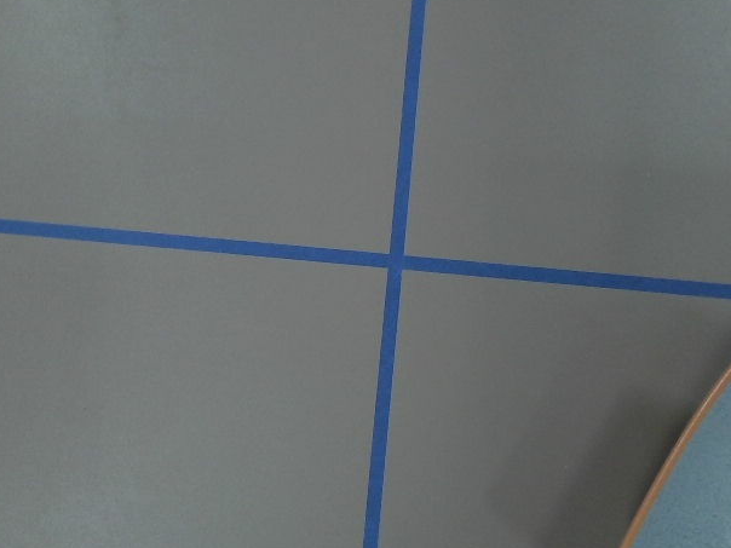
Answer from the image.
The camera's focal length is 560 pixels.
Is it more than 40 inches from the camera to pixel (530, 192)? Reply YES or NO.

NO

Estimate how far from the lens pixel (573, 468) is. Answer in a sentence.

The z-distance from the camera to pixel (573, 468) is 14.9 inches.

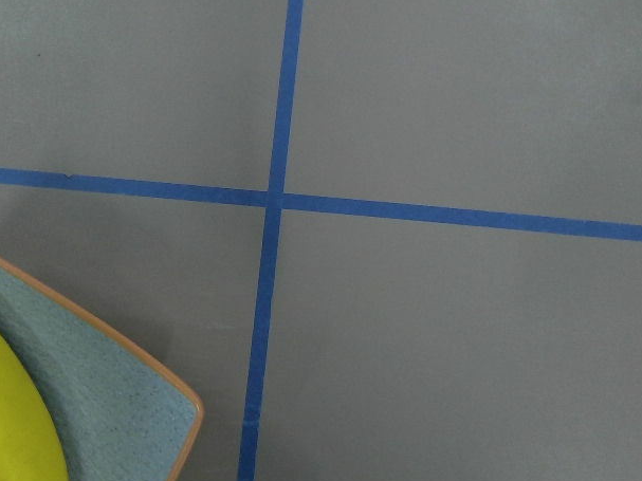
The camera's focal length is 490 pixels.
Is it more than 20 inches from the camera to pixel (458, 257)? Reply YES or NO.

NO

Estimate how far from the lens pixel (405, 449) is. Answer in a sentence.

The z-distance from the camera to pixel (405, 449) is 11.7 inches.

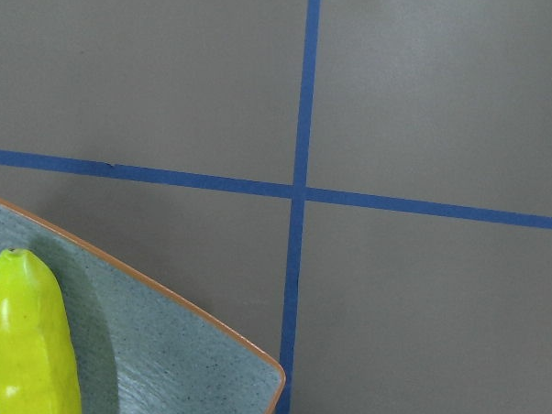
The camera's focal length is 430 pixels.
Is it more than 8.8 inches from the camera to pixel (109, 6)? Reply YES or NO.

YES

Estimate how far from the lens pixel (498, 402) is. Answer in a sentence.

The z-distance from the camera to pixel (498, 402) is 12.9 inches.

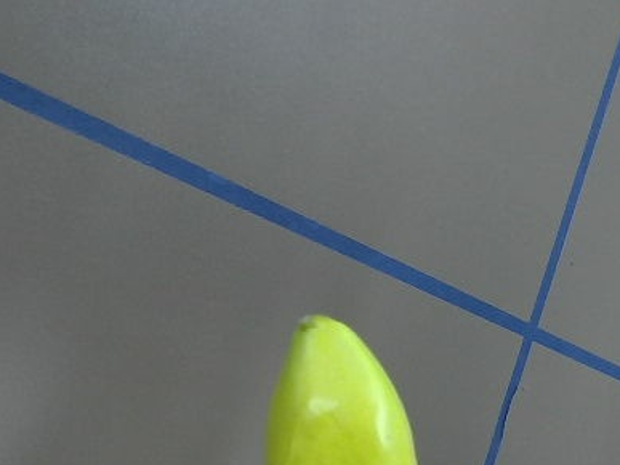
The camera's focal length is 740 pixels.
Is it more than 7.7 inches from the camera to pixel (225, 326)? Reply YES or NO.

YES

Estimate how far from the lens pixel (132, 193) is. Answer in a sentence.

The z-distance from the camera to pixel (132, 193) is 13.2 inches.

